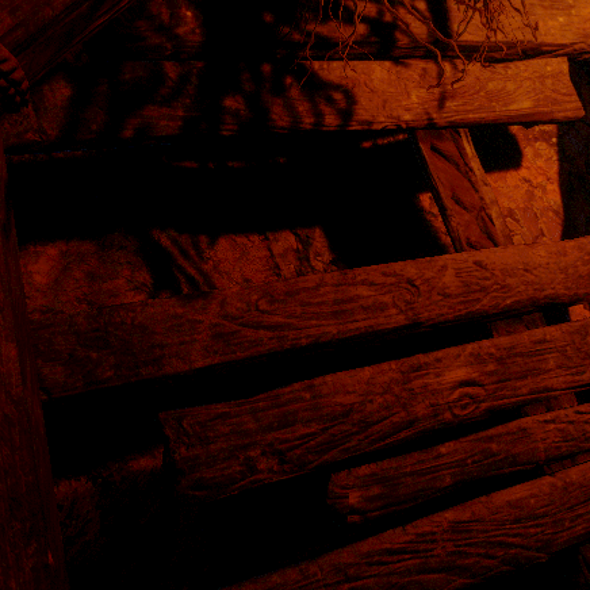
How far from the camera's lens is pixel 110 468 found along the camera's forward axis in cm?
134

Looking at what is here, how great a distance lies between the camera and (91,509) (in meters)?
1.32

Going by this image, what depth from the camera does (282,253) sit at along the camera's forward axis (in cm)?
182

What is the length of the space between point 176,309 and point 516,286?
46.2 inches

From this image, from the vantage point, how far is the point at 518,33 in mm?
1798

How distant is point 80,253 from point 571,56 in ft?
6.94

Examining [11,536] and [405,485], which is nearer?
[11,536]

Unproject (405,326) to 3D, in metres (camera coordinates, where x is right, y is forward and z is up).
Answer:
(0.34, 1.43, -0.10)

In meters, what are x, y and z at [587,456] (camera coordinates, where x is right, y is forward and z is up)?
(1.06, 1.73, -0.59)

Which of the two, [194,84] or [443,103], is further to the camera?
[443,103]

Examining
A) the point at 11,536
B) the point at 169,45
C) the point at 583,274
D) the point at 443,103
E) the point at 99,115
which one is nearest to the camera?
the point at 11,536

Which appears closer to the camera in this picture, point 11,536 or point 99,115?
point 11,536

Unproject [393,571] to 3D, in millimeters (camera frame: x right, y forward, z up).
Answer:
(277, 1310, -809)

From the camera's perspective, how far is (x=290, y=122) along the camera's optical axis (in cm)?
139

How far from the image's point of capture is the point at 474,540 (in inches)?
56.0

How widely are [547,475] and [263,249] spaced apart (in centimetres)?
129

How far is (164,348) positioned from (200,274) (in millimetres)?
537

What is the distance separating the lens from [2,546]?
0.80 m

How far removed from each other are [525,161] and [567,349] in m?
0.89

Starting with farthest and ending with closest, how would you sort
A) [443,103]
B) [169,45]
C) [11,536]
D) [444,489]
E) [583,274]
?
[583,274] → [443,103] → [444,489] → [169,45] → [11,536]

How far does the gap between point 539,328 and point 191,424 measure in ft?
4.16

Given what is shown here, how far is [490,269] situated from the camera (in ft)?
5.18

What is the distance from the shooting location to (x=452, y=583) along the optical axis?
54.1 inches
